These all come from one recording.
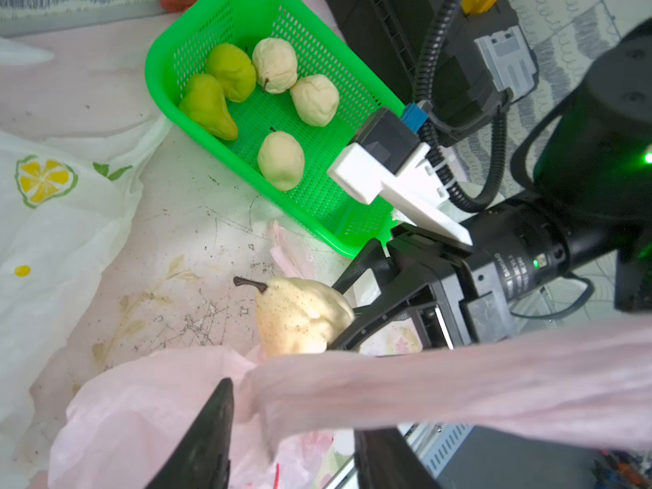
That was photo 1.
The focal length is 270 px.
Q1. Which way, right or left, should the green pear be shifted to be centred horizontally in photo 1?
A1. right

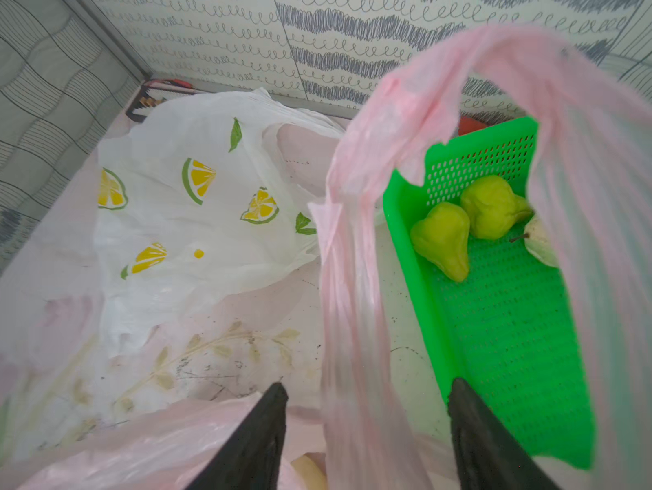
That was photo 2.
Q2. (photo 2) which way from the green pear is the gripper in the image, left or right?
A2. left

